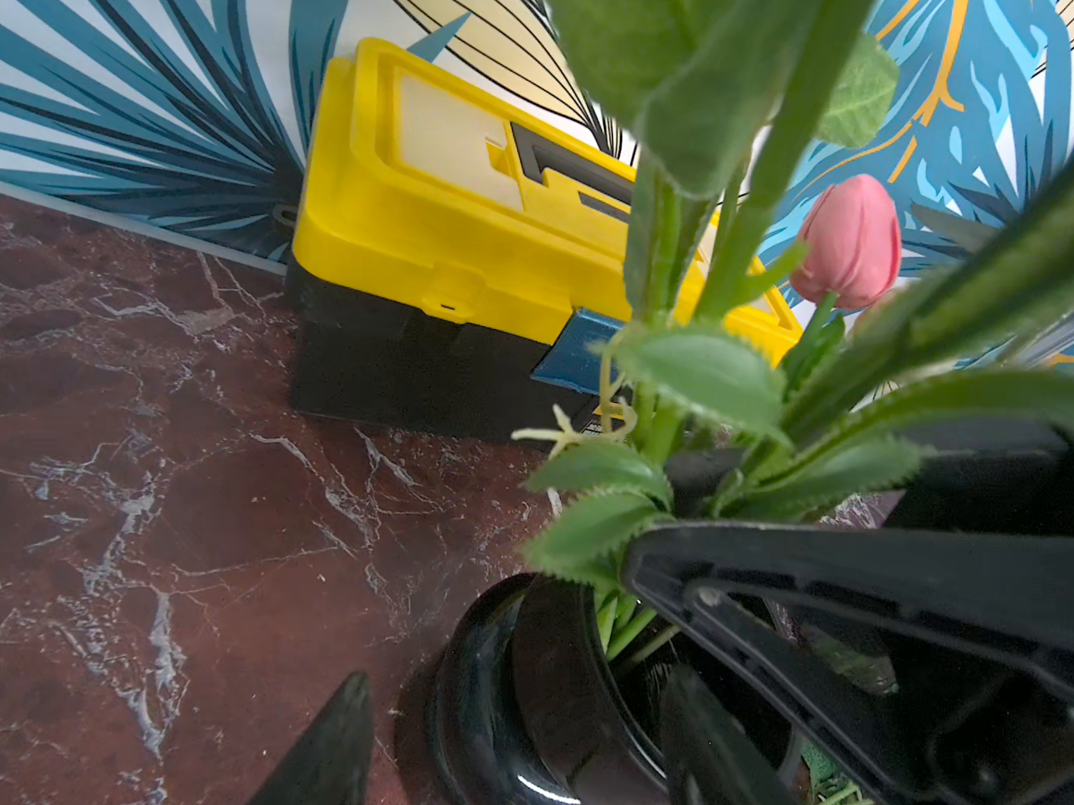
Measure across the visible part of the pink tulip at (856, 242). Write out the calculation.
Physical span ≈ 3.6 cm
Edges: (800, 232), (901, 250)
Span in pixels = √((901 − 800)² + (250 − 232)²) = 103 px
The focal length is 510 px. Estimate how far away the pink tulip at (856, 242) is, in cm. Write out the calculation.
Distance = focal length × physical span / span in pixels = 510 × 3.6 / 103 = 17.8 cm
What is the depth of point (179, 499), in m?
0.28
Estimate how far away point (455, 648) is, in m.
0.22
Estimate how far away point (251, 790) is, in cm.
23.1
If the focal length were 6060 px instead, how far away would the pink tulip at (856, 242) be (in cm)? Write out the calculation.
Distance = focal length × physical span / span in pixels = 6060 × 3.6 / 103 = 211.8 cm
